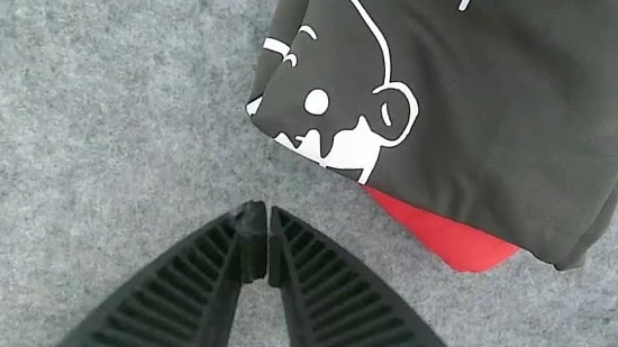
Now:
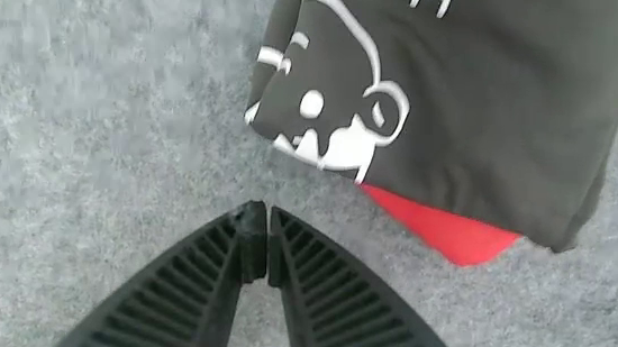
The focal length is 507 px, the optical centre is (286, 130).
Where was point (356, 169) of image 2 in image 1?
[360, 170]
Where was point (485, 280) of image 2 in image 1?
[484, 284]
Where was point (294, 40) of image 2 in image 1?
[303, 30]
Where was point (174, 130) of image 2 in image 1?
[173, 118]
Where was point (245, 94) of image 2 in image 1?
[248, 84]
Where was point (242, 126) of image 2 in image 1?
[243, 117]
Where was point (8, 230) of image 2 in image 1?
[0, 213]
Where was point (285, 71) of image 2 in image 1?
[292, 63]
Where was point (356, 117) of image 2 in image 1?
[362, 119]
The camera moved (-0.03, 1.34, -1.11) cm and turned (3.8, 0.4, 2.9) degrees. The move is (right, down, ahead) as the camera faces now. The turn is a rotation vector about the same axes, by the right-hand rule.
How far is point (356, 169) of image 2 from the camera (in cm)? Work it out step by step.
Same point in image 1: (360, 170)
Lens distortion: small
Corrected for the turn = (360, 170) rotated by (-3.8, -0.4, -2.9) degrees = (360, 200)
Shift in y = 200 - 169 = 31 px
Pixels from centre = 200 - 130 = 70 px
Depth = (focal length * move down - pixels from centre * move ahead) / shift = (507 * 1.34 - 70 * (-1.11)) / 31 = (679.38 - (-77.7)) / 31 = 757.08 / 31 = 24.4 cm
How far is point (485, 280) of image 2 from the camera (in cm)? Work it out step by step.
Same point in image 1: (484, 284)
Lens distortion: small
Corrected for the turn = (484, 284) rotated by (-3.8, -0.4, -2.9) degrees = (493, 311)
Shift in y = 311 - 280 = 31 px
Pixels from centre = 311 - 130 = 181 px
Depth = (focal length * move down - pixels from centre * move ahead) / shift = (507 * 1.34 - 181 * (-1.11)) / 31 = (679.38 - (-200.91)) / 31 = 880.29 / 31 = 28.4 cm
